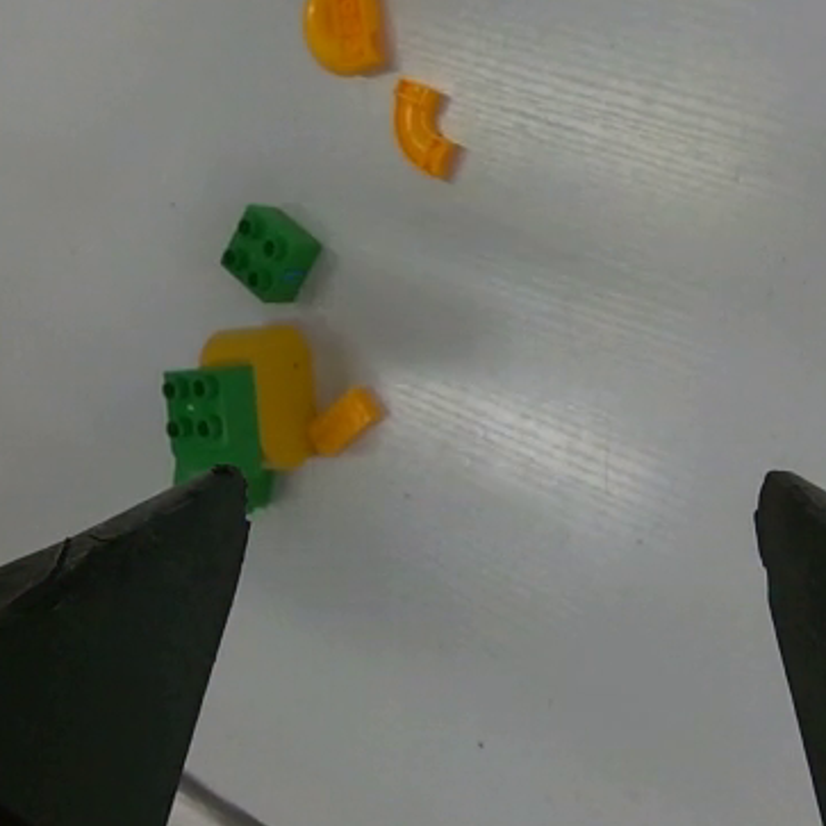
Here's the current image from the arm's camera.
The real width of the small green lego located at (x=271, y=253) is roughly 36 mm.
